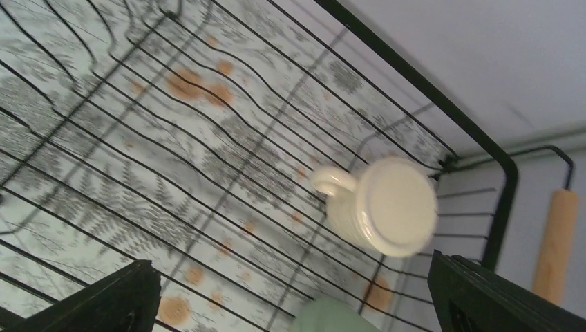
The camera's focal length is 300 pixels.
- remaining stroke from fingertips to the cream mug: 18 cm
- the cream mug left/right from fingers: Right: 8 cm
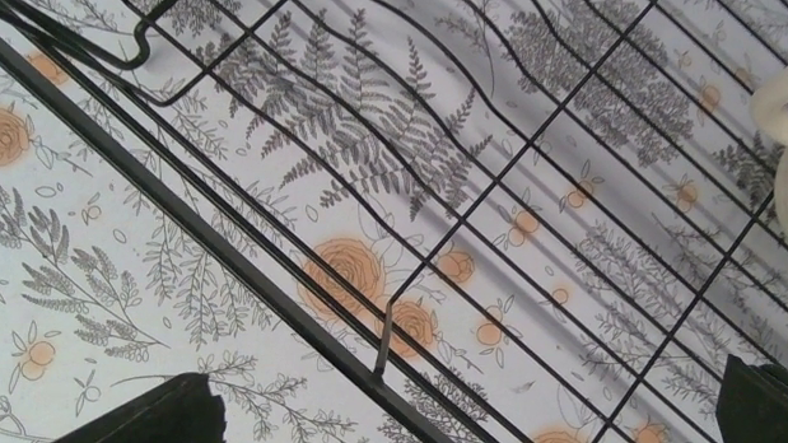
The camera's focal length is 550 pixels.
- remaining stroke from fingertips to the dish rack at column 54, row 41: 19 cm
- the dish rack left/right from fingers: Left: 21 cm
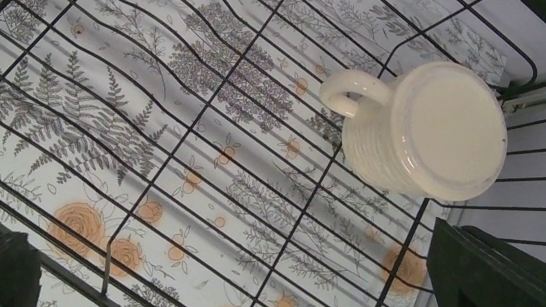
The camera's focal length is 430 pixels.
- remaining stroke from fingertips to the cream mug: 20 cm
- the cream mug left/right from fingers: Right: 13 cm
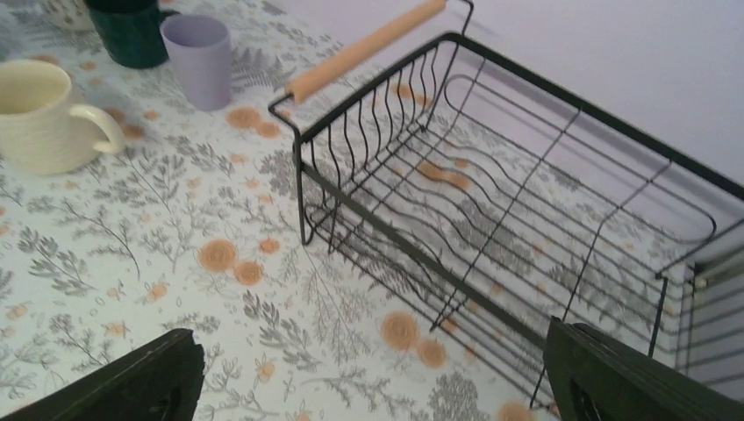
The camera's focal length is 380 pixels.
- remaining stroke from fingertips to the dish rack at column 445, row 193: 42 cm
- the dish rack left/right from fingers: Right: 9 cm
